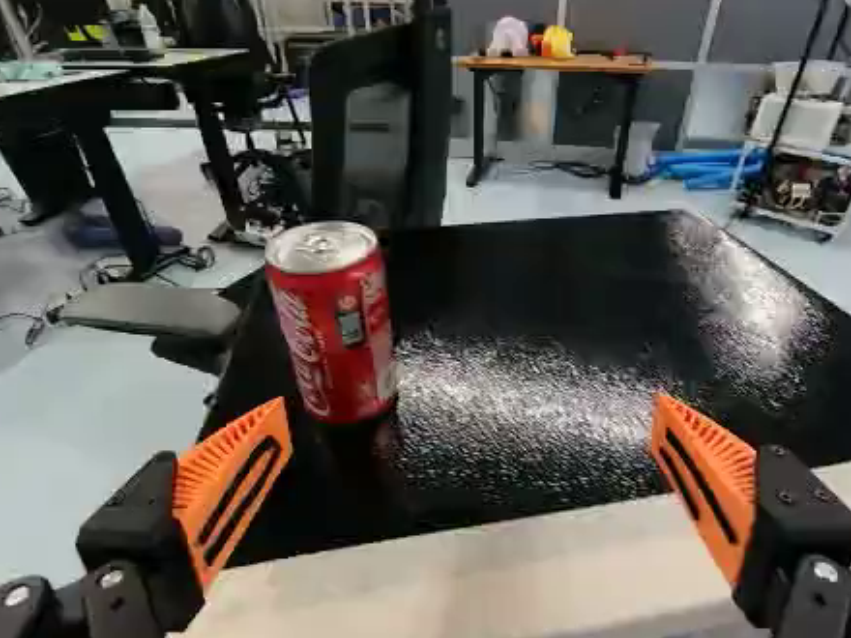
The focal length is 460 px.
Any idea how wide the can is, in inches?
roughly 2.2 in
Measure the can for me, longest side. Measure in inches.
roughly 4.4 in
